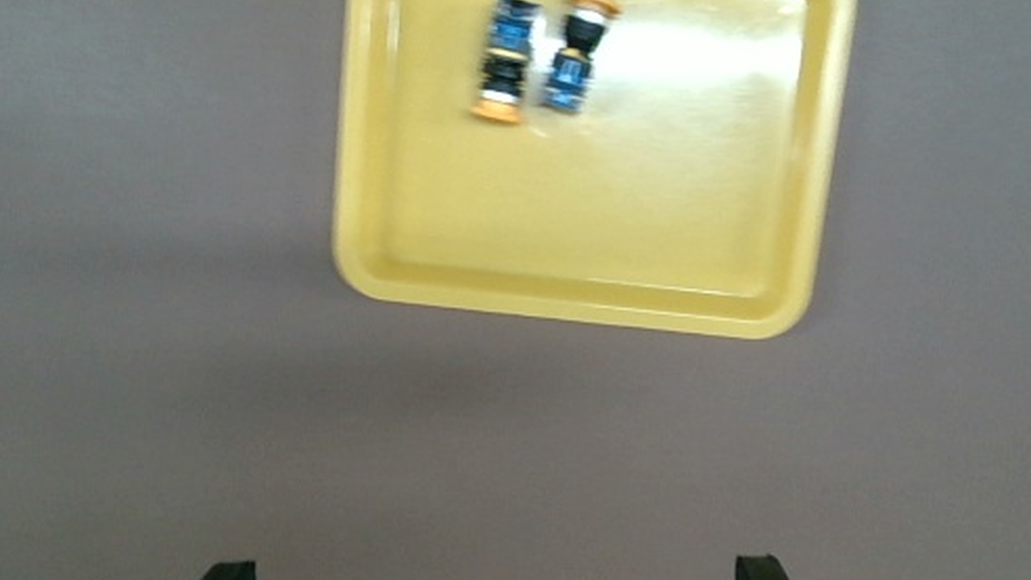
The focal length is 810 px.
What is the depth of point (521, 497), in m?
0.622
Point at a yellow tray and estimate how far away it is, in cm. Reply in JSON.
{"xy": [663, 210], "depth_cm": 58.1}
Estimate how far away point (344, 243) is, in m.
0.567
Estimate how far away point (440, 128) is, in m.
0.577
